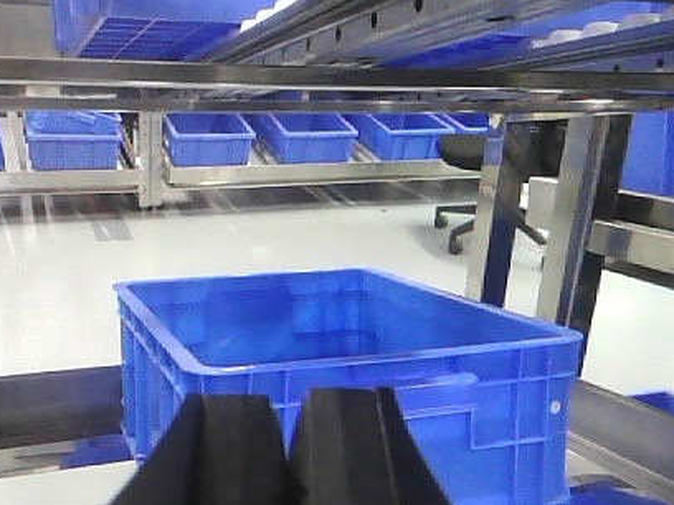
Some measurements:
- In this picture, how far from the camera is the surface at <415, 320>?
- Looks like 92.8 cm.
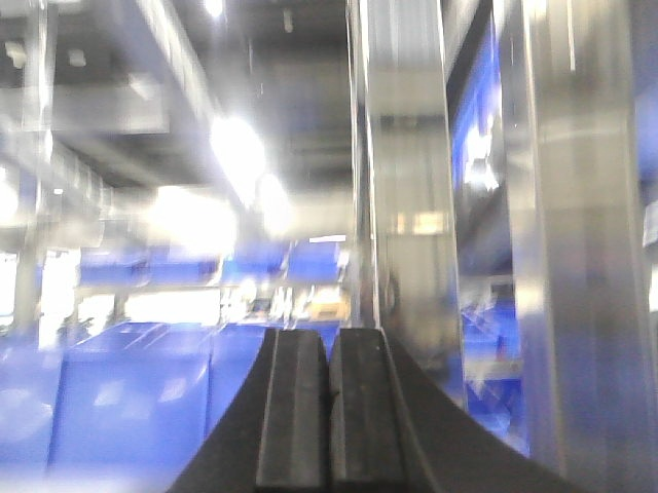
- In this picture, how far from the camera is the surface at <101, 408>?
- Looks like 64.9 cm.
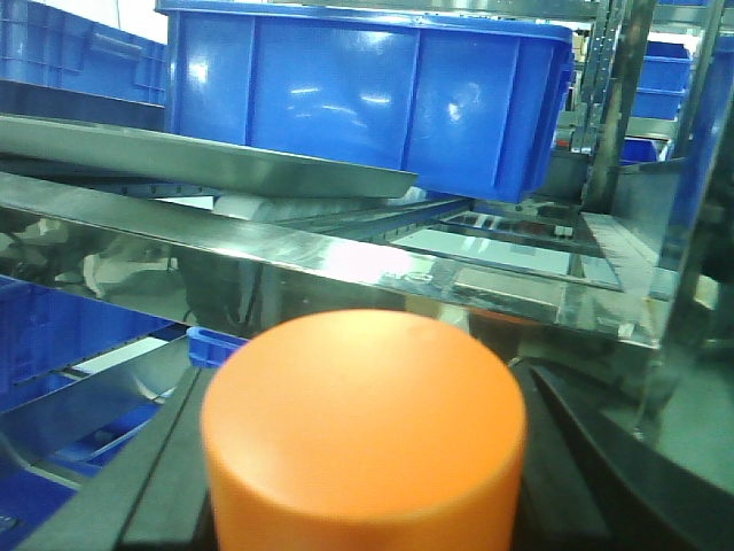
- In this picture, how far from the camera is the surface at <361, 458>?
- Looks like 6.6 cm.
